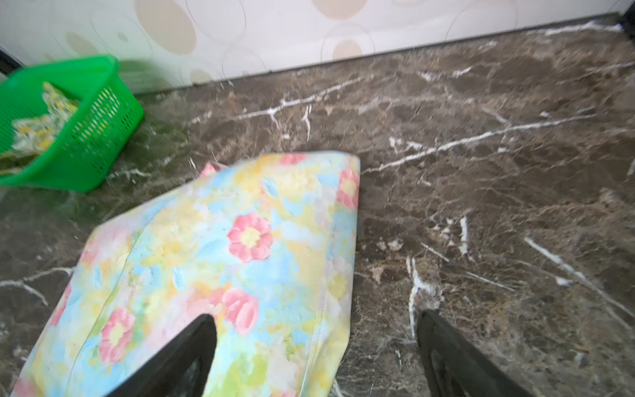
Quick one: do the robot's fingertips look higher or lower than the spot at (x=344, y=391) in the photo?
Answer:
higher
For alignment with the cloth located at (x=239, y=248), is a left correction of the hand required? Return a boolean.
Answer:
true
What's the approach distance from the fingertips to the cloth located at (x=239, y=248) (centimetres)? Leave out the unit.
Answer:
11.7
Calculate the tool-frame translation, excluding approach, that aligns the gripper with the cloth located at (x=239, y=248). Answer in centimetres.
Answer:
left 8.0, down 5.7
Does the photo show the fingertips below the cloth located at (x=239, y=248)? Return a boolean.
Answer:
true
